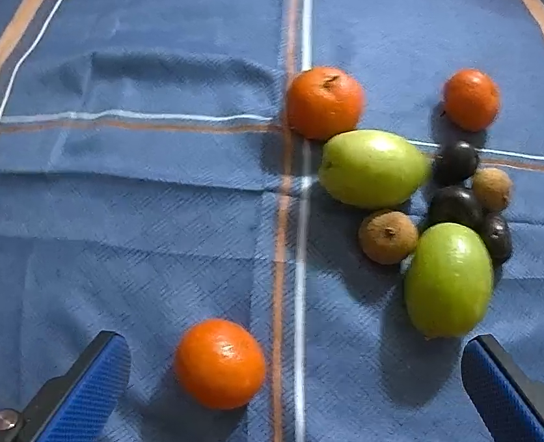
the point at (415, 372) camera range	6.5 inches
distance camera to the point at (118, 271)	7.2 inches
the point at (113, 195) camera distance	7.7 inches
point-to-point distance the point at (222, 69)–the point at (118, 271)	5.1 inches
the point at (235, 207) camera range	7.7 inches
measured depth of the point at (222, 69)	8.8 inches
